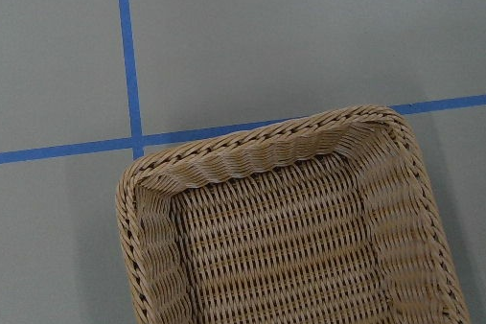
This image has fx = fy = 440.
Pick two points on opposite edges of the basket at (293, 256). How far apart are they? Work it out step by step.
Real size: about 24.8 cm
Opposite edges: (127, 276), (438, 214)
Apparent size = sqrt((438 - 127)^2 + (276 - 214)^2) = 317 px
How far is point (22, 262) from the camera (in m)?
0.40
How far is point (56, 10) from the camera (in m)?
0.45
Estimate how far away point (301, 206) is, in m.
0.40
